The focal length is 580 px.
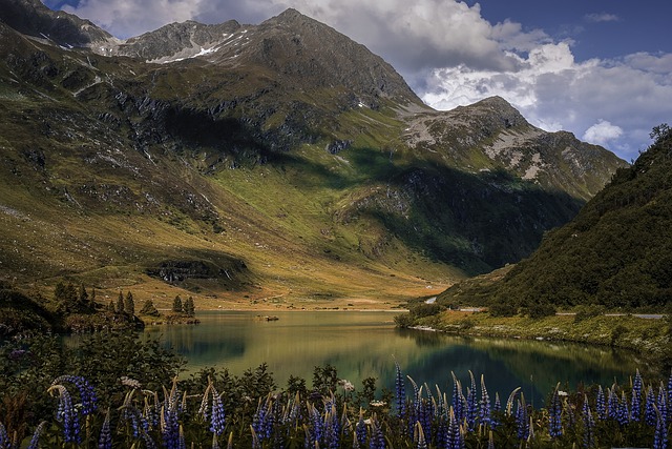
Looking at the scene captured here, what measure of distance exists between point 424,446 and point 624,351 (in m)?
76.3

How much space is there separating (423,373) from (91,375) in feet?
146

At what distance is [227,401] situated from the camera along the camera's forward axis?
2047 cm

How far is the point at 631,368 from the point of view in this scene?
61781mm

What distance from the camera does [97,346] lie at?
25.2 metres

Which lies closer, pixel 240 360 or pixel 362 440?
pixel 362 440

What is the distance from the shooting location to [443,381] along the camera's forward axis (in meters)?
54.8

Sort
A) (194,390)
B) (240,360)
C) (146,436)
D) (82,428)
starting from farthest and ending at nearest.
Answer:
(240,360)
(194,390)
(82,428)
(146,436)

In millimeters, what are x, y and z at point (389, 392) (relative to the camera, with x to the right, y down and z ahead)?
(2153, 6822, 23531)

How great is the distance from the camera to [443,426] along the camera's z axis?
47.9 feet

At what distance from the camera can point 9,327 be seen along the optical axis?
66188 mm

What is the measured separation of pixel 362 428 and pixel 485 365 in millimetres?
59355

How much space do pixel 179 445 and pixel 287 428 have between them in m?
3.33

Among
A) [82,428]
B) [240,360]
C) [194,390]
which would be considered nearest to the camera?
[82,428]

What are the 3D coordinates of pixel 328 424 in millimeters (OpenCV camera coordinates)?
(-175, 4433, 12875)

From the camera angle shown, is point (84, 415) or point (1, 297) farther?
point (1, 297)

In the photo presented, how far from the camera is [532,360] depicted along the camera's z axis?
2889 inches

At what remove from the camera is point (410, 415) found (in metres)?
15.3

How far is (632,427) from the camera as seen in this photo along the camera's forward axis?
17.2 m

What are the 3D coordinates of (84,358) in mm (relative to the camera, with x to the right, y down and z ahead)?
(-10673, 5660, 24594)

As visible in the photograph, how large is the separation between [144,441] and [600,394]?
1359 cm

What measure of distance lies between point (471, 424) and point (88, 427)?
30.9 feet
